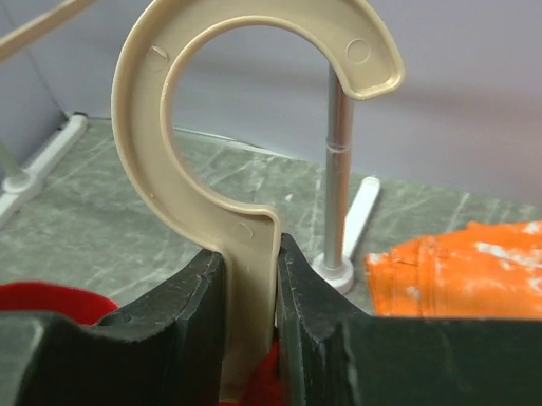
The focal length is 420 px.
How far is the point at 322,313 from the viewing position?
7.8cm

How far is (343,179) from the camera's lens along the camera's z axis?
1.369 ft

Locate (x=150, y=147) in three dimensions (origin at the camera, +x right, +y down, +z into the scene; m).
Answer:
(-0.034, -0.016, 0.116)

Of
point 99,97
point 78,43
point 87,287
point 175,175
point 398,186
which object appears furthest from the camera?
point 99,97

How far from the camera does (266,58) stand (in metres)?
0.644

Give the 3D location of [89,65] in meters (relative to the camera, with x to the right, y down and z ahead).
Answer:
(-0.348, -0.263, 0.780)

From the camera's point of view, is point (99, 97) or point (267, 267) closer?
point (267, 267)

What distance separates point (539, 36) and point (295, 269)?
0.526m

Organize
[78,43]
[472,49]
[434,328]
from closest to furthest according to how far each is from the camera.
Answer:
[434,328], [472,49], [78,43]

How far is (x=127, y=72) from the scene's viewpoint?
0.109 metres

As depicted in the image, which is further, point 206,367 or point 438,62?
point 438,62

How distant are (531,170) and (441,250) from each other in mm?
197

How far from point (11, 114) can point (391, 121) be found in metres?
0.699

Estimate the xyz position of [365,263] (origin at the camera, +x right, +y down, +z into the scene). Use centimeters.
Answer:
(13.3, 8.5, 59.0)

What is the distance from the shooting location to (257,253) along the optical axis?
125 millimetres

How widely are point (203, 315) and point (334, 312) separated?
27 mm

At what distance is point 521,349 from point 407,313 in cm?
53.0

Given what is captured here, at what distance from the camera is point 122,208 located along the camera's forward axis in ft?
2.287

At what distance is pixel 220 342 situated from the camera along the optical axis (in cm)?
11.2

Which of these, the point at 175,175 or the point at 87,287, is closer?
the point at 175,175

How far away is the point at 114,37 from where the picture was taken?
2.337 feet

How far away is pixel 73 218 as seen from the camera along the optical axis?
0.690 m

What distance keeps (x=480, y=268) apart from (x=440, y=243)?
0.191ft
